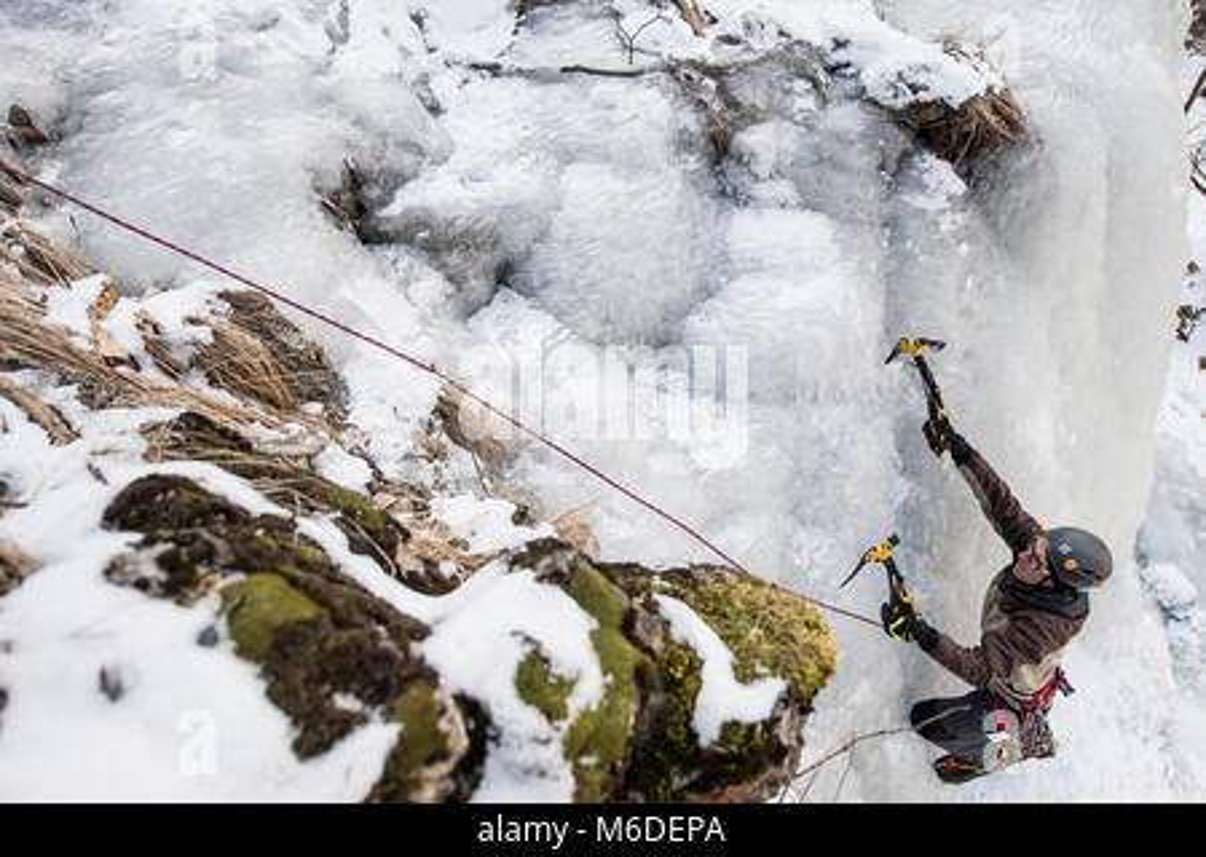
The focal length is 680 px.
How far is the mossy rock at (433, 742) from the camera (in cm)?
120.5
